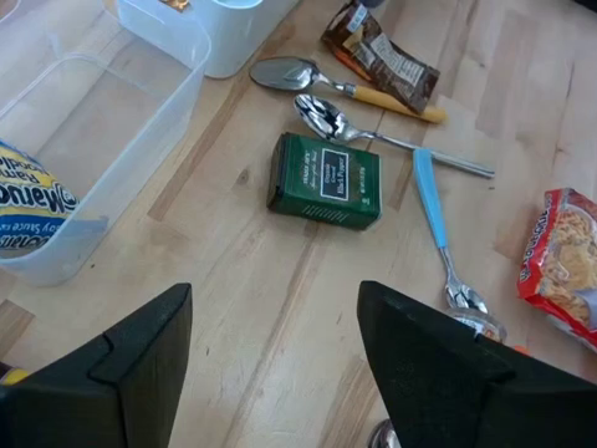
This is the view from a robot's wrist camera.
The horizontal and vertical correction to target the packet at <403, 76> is 15.1 cm right and 6.1 cm up.
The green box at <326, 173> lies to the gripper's right.
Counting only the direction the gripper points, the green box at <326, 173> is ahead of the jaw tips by 20.3 cm.
